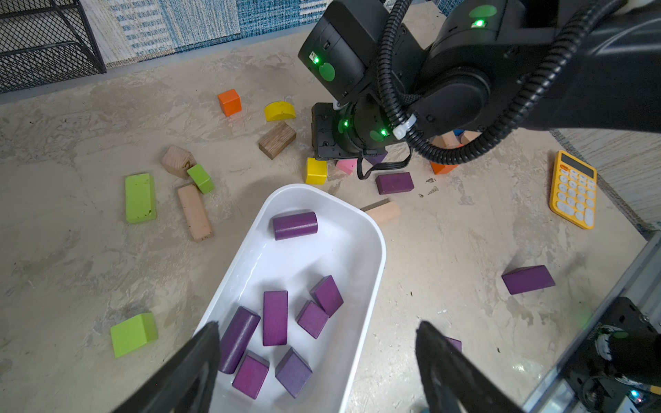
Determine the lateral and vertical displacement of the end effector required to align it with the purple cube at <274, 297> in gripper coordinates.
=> left 5.4cm / down 13.5cm
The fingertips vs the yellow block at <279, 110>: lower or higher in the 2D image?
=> lower
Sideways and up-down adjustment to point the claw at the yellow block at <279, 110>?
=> left 6.8cm / up 3.7cm
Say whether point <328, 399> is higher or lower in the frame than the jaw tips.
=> lower
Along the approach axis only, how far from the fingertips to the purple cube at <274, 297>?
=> 13.6cm
